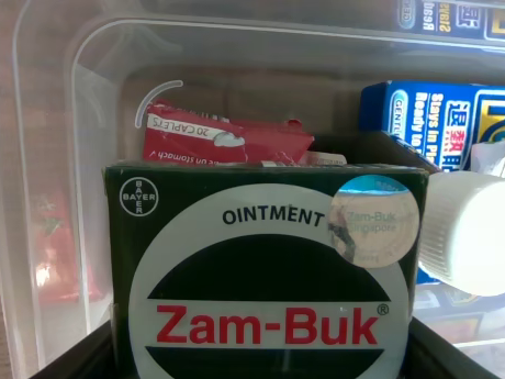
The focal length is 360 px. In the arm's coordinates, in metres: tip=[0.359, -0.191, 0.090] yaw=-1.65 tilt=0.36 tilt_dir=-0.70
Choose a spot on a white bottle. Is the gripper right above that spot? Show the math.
White bottle: pixel (484, 221)
Spot straight below the gripper: (248, 324)
Error right in the image: about 0.053 m
Error up in the image: about 0.031 m
Image right, in the arm's axes = (cos(yaw), sin(yaw)) = (cos(-1.65), sin(-1.65)) = (-0.079, -0.997)
Image up, in the arm's axes = (-sin(yaw), cos(yaw)) = (0.997, -0.079)
Move = error right * image right + error up * image up = 0.053 * (-0.079, -0.997) + 0.031 * (0.997, -0.079) = (0.027, -0.055) m
Target = tip + move = (0.359, -0.191) + (0.027, -0.055) = (0.386, -0.246) m
Distance to move = sqrt(0.027^2 + (-0.055)^2) = 0.061 m
Lined up (within 0.02 m)? 0.061 >= 0.02, so no
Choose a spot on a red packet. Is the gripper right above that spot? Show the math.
Red packet: pixel (191, 138)
Spot straight below the gripper: (248, 324)
Error right in the image: about -0.011 m
Error up in the image: about 0.048 m
Image right, in the arm's axes = (cos(yaw), sin(yaw)) = (cos(-1.65), sin(-1.65)) = (-0.079, -0.997)
Image up, in the arm's axes = (-sin(yaw), cos(yaw)) = (0.997, -0.079)
Move = error right * image right + error up * image up = -0.011 * (-0.079, -0.997) + 0.048 * (0.997, -0.079) = (0.049, 0.007) m
Target = tip + move = (0.359, -0.191) + (0.049, 0.007) = (0.408, -0.184) m
Distance to move = sqrt(0.049^2 + 0.007^2) = 0.049 m
Lined up (within 0.02 m)? 0.049 >= 0.02, so no
